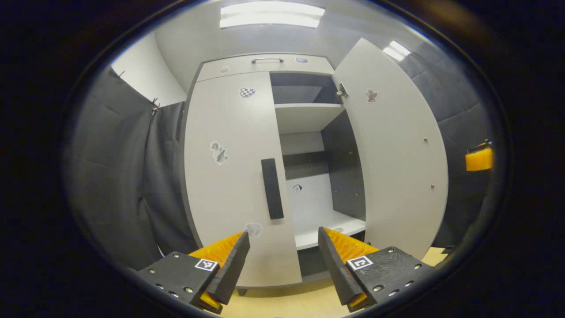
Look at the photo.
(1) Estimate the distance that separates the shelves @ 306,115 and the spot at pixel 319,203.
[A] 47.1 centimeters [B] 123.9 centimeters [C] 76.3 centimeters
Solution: A
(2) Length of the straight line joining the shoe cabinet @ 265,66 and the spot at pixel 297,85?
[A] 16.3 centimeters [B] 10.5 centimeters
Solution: A
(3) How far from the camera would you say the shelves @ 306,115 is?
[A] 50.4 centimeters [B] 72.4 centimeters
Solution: A
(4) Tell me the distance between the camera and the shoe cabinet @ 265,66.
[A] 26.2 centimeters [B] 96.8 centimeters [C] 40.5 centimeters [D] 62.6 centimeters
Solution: C
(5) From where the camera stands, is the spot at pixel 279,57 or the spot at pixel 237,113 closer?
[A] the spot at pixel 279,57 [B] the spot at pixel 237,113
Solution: B
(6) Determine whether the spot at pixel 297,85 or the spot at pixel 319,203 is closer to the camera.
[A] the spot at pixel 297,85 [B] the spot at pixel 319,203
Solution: A
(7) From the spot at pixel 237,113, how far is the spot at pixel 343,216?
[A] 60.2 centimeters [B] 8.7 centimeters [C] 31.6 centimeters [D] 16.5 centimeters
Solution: A
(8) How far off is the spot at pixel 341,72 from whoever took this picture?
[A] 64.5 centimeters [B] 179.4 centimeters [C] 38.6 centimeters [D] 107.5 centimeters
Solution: C
